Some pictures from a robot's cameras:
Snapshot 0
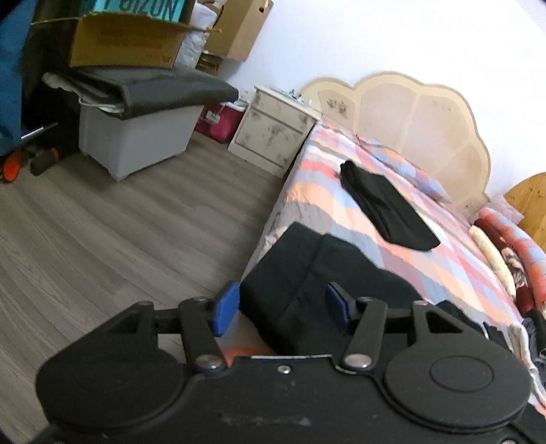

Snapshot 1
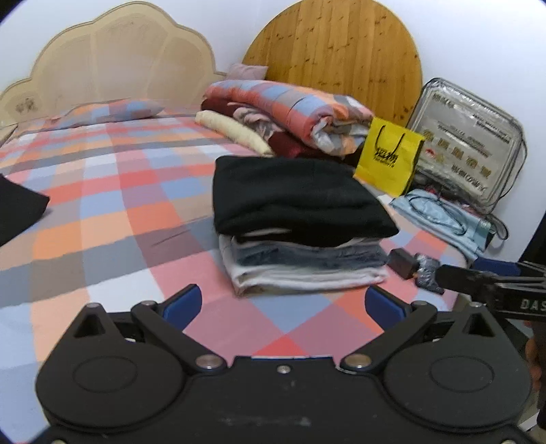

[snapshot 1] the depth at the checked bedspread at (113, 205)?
Close to 385 millimeters.
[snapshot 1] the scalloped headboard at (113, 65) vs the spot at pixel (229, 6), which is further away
The spot at pixel (229, 6) sits farther back.
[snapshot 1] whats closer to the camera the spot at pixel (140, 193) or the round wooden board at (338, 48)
It's the spot at pixel (140, 193).
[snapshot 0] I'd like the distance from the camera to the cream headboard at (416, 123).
I'd say 1496 millimeters.
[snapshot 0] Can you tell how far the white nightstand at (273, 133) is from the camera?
Looks like 1377 millimeters.
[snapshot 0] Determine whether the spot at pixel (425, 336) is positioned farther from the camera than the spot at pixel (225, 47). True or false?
false
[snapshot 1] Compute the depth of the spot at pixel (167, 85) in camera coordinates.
1490 millimeters, roughly.
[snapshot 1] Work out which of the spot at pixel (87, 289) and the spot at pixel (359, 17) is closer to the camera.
The spot at pixel (87, 289) is closest.
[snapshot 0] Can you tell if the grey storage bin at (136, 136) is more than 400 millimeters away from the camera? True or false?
true
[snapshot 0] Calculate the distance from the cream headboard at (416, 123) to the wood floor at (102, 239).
Estimated: 1882 millimeters.
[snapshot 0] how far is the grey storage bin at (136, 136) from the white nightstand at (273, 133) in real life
About 799 millimeters apart.
